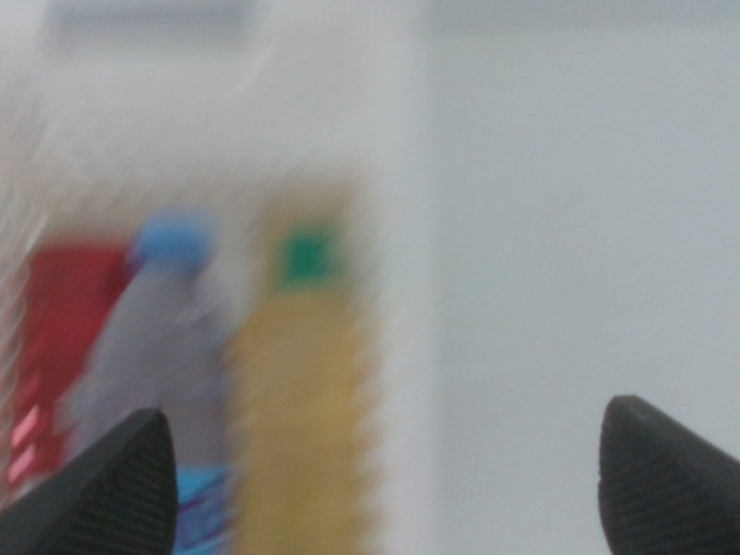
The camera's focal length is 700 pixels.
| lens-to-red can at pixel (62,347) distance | 0.319 m |
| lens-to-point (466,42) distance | 0.430 m |
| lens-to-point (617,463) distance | 0.112 m |
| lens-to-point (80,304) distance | 0.324 m |
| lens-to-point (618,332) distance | 0.388 m |
